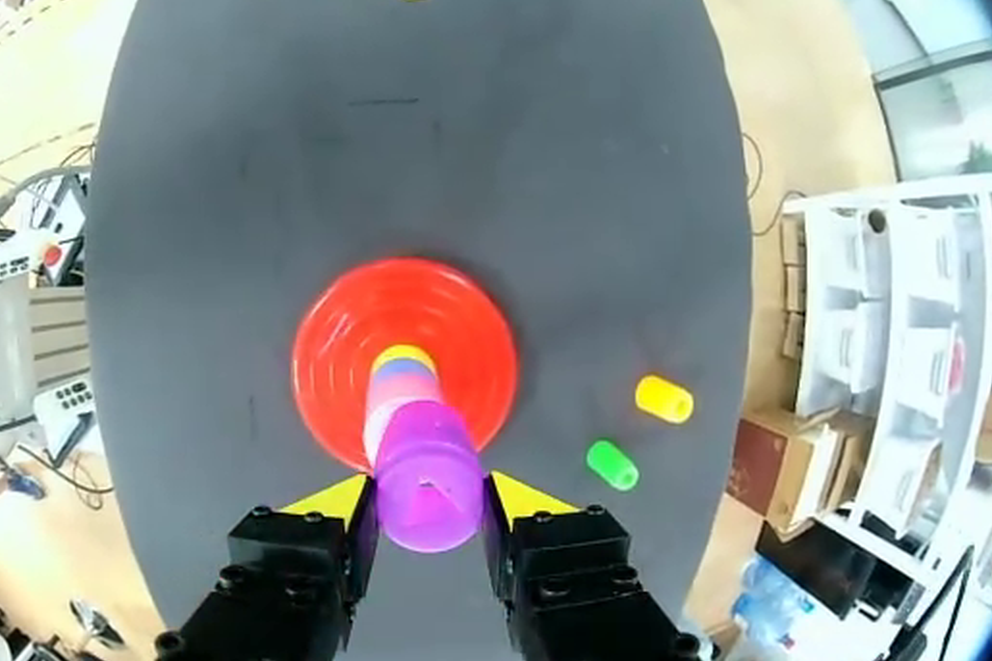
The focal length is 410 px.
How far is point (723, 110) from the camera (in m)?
0.302
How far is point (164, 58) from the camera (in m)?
0.258
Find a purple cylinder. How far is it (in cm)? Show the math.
Pixel: (430, 471)
Edges: (376, 476), (482, 476)
Apparent size = 482 - 376 = 106 px
Real size ~ 3.0 cm
Depth = focal length * real size / apparent size = 410 * 3.0 / 106 = 11.6 cm
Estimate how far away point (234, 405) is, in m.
0.313
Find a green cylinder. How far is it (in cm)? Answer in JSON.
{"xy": [609, 461], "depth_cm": 31.3}
